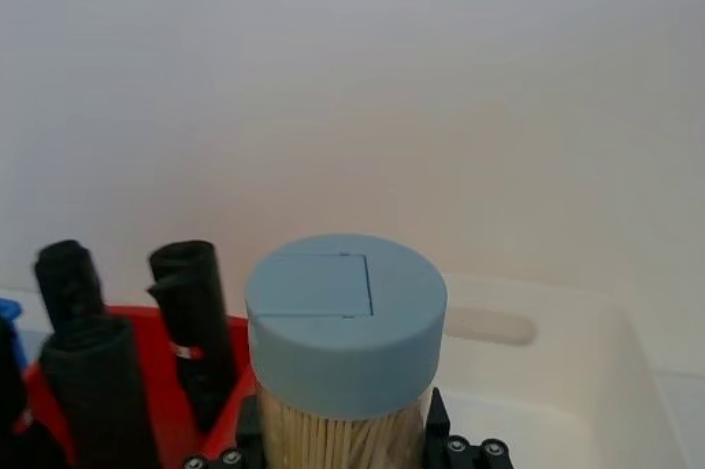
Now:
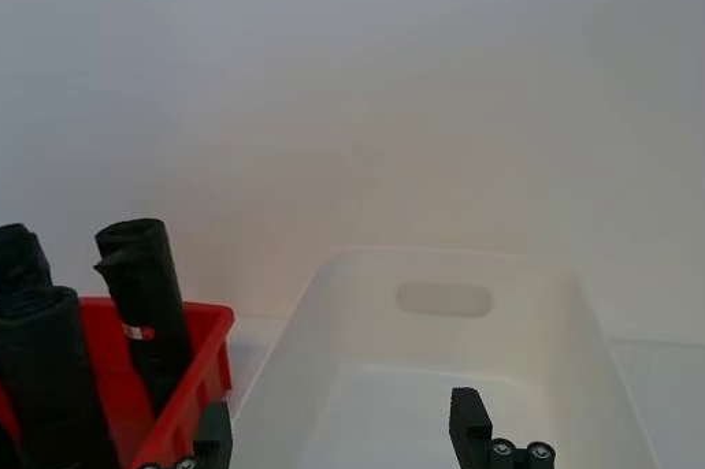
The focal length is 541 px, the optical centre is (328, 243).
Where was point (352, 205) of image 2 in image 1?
[397, 224]
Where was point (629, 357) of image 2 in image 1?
[674, 389]
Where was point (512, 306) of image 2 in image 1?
[558, 338]
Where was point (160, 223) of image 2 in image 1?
[210, 246]
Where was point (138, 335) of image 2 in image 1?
[187, 354]
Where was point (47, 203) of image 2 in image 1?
[94, 208]
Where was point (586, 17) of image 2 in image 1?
[652, 45]
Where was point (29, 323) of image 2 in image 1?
[89, 356]
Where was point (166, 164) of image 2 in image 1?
[212, 176]
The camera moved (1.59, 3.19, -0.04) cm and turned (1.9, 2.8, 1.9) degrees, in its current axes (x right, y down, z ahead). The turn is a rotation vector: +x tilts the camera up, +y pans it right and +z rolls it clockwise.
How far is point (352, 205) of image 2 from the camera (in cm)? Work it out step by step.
In image 1: (397, 224)
Lens distortion: small
Corrected for the turn = (397, 224) rotated by (-1.9, -2.8, -1.9) degrees = (370, 240)
Shift in y = 240 - 205 = 35 px
Pixels from centre = 240 - 243 = -3 px
Depth = (focal length * move down - pixels from centre * move ahead) / shift = (541 * 3.19 - (-3) * (-0.04)) / 35 = (1725.79 - 0.12) / 35 = 1725.67 / 35 = 49.3 cm
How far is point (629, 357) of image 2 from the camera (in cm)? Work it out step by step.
In image 1: (674, 389)
Lens distortion: small
Corrected for the turn = (674, 389) rotated by (-1.9, -2.8, -1.9) degrees = (646, 393)
Shift in y = 393 - 357 = 36 px
Pixels from centre = 393 - 243 = 150 px
Depth = (focal length * move down - pixels from centre * move ahead) / shift = (541 * 3.19 - 150 * (-0.04)) / 36 = (1725.79 - (-6)) / 36 = 1731.79 / 36 = 48.1 cm
